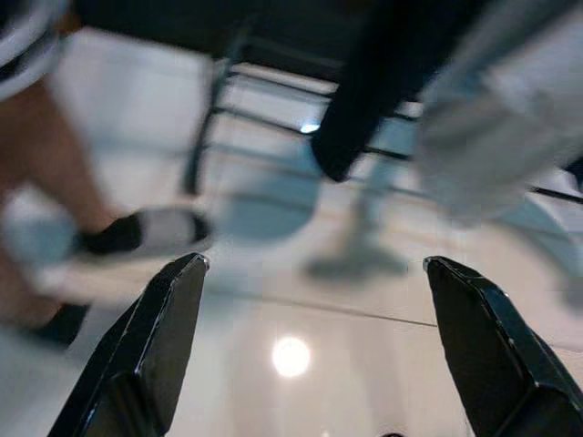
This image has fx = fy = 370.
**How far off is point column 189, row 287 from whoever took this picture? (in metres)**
about 0.096 metres

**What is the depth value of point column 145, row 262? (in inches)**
about 29.5 inches

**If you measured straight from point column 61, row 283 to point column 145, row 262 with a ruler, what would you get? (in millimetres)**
about 150 millimetres

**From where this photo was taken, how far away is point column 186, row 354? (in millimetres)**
about 92 millimetres

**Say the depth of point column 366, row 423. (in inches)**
about 26.4 inches

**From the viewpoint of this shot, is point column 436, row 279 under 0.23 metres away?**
yep

